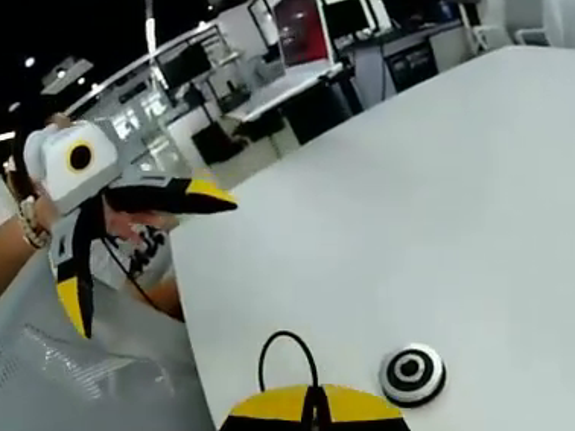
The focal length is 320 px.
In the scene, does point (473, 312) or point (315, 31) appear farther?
point (315, 31)

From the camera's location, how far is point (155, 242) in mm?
790

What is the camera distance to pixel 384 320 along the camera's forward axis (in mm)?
239

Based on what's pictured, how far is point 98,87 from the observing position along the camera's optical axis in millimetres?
4554

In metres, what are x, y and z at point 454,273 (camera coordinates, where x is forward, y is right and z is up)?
(0.243, 0.140, -0.049)

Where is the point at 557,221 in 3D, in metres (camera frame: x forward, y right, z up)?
(0.223, 0.251, -0.004)

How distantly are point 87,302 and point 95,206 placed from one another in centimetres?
10.9

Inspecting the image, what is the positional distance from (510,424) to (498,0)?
98.94 inches

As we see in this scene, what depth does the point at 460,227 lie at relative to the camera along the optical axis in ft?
0.925

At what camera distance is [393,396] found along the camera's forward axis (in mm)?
170

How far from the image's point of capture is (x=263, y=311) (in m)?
0.309

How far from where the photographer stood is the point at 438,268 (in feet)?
0.836

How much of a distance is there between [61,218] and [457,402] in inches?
13.63

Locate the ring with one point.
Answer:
(286, 332)

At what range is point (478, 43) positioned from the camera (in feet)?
5.870

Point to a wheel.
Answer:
[412, 375]

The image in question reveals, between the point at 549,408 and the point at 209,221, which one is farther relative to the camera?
the point at 209,221

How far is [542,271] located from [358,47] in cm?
209.1

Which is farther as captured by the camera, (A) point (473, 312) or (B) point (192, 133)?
(B) point (192, 133)
